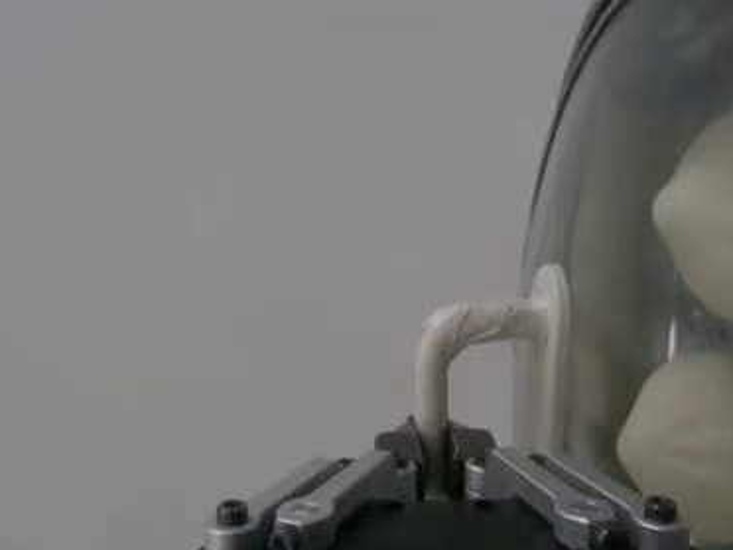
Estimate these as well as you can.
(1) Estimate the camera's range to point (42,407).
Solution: About 540 mm
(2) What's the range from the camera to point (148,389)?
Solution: About 541 mm
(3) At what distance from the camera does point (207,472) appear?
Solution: About 533 mm
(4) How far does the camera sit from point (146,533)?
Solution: About 525 mm
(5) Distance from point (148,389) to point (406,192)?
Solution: About 277 mm
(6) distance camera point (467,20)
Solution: About 597 mm
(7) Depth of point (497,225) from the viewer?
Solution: About 578 mm
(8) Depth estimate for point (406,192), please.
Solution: About 581 mm
